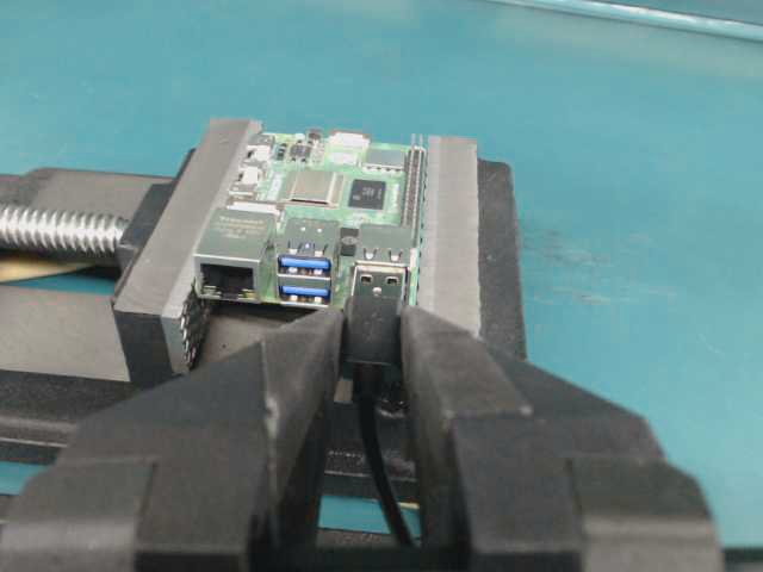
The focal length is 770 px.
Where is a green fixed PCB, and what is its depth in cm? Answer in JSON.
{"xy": [316, 225], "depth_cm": 19.7}
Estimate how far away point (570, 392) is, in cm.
9.8
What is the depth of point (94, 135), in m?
0.374
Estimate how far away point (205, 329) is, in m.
0.221
